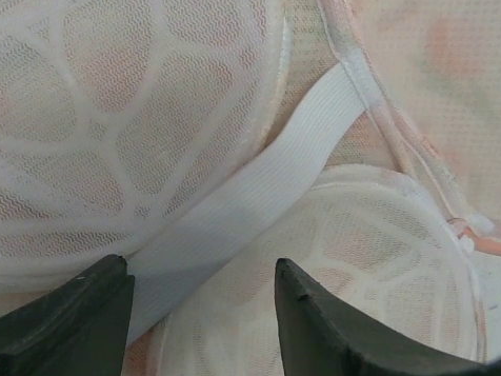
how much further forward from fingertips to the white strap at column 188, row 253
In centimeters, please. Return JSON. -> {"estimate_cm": 1.3}
